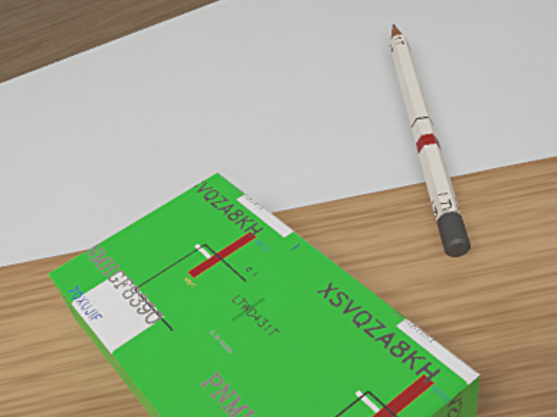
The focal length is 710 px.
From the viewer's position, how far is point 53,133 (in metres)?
0.315

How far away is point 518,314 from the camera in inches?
7.94

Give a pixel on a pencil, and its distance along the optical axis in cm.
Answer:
(429, 150), 25.1 cm

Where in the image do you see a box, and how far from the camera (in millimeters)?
[268, 367], 175 millimeters

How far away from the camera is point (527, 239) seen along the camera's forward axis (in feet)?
0.731

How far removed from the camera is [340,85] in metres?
0.308

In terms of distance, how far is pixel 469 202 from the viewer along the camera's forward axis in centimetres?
23.9

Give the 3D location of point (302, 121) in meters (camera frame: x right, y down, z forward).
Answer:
(0.010, -0.035, 0.292)

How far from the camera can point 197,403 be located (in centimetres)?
17.0

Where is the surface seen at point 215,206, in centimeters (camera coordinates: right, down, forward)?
(-2.0, -0.1, 22.4)

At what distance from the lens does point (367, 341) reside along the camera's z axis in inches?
6.92

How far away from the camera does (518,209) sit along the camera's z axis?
23.3 centimetres
